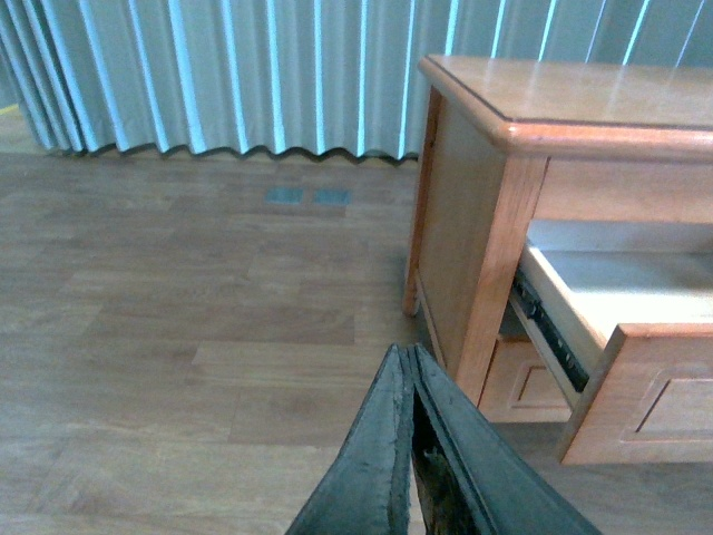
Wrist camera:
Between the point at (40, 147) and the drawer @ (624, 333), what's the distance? Best guess: 216.8 centimeters.
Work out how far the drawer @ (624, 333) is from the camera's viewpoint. 28.8 centimeters or so.
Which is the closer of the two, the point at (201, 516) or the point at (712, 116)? The point at (712, 116) is closer to the camera.
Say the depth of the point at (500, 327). It's roughly 50.8 centimeters from the lens.
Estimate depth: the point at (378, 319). It's about 97.2 centimeters away.
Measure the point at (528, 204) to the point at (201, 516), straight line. roughly 57.0 centimeters
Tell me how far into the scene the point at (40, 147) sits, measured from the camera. 179.2 centimeters, roughly.
